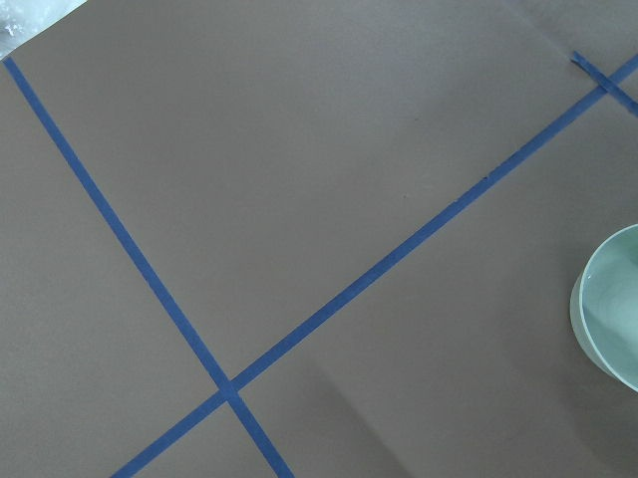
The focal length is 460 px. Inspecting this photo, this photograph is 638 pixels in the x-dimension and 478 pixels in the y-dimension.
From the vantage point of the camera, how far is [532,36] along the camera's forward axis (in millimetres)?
409

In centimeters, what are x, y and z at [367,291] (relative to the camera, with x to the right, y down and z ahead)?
(3.8, 3.9, 36.5)

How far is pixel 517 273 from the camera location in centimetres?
35.7

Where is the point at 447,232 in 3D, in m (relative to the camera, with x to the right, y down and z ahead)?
(0.102, -0.007, 0.371)

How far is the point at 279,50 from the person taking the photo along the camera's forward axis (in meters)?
0.432

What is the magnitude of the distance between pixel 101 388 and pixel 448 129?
0.353 m

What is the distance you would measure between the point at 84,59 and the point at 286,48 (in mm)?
200

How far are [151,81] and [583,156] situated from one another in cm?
38.7

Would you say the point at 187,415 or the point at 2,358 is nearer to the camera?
the point at 187,415

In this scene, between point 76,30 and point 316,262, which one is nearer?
point 316,262

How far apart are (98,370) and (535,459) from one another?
13.15 inches

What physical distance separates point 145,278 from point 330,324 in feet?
0.522

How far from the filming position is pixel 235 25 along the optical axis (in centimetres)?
44.4

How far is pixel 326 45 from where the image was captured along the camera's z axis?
1.404ft

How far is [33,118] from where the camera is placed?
1.439 feet

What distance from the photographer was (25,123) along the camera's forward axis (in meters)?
0.438

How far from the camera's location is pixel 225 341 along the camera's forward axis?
36.6cm

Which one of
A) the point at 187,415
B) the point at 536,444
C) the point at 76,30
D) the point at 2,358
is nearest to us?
the point at 536,444

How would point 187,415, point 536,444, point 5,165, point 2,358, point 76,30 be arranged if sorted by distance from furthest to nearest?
point 76,30, point 5,165, point 2,358, point 187,415, point 536,444

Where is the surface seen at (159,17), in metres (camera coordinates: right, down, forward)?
(-0.157, -0.221, 0.455)

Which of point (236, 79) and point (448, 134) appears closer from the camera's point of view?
point (448, 134)

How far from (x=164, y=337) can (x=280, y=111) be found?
21.7cm

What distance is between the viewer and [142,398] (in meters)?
0.360
